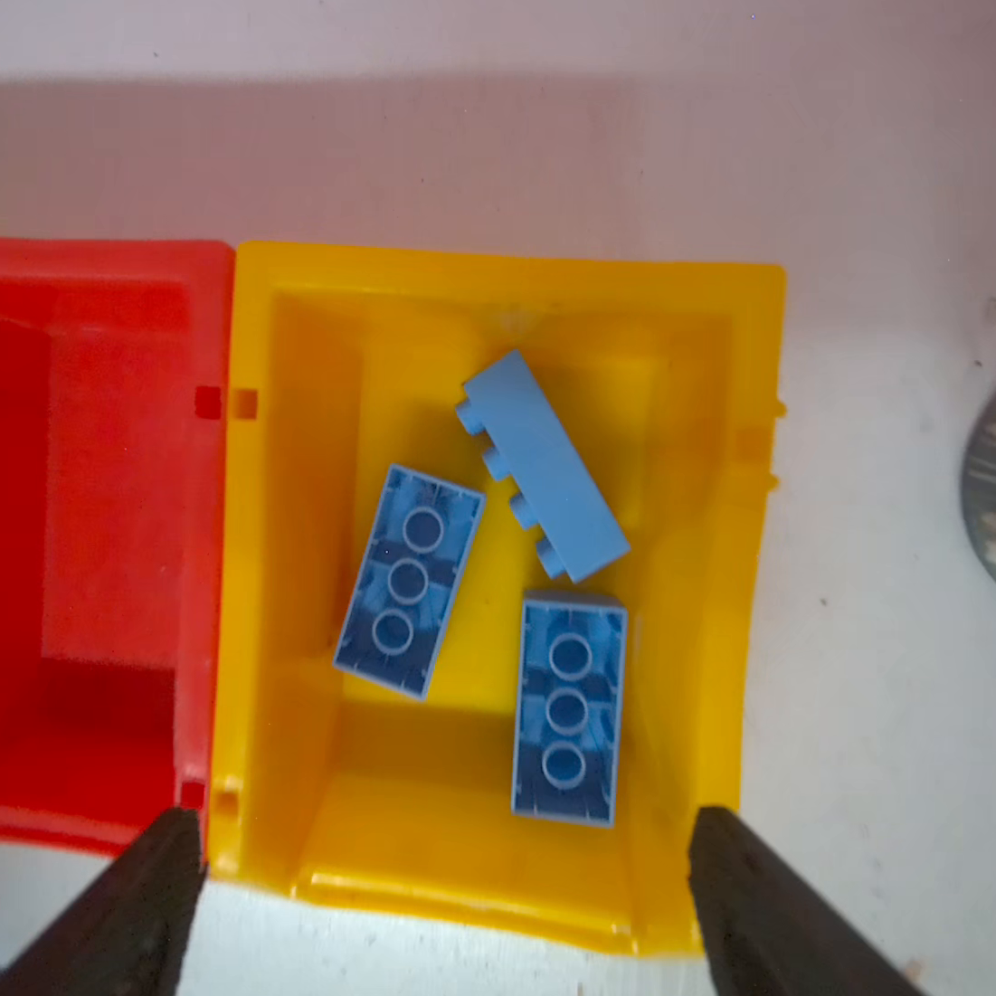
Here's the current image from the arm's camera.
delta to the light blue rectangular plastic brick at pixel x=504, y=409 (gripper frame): Right by 2.0 centimeters; up by 2.9 centimeters; forward by 10.5 centimeters
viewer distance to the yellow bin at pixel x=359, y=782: 21.4 centimeters
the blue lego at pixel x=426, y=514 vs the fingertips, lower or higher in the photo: Higher
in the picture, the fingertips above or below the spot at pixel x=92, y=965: Above
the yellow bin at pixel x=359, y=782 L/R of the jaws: Left
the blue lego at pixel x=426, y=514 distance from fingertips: 10.6 centimeters
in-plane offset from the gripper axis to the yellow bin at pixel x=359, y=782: Left by 2.7 centimeters; down by 9.4 centimeters
